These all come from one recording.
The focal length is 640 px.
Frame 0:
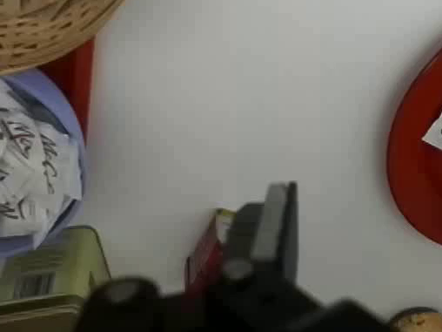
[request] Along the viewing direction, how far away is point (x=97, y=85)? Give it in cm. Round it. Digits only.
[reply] 48
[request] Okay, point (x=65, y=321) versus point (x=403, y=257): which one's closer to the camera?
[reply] point (x=65, y=321)
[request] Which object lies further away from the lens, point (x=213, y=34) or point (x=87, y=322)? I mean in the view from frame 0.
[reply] point (x=213, y=34)
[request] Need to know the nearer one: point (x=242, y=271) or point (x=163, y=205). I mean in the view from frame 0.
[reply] point (x=242, y=271)
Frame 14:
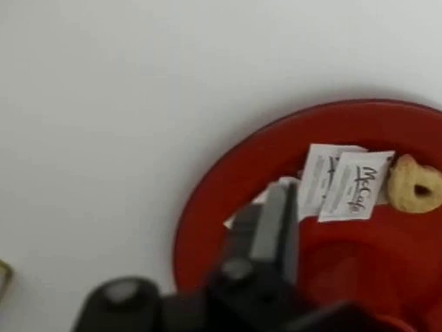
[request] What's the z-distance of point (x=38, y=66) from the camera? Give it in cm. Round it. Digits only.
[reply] 42
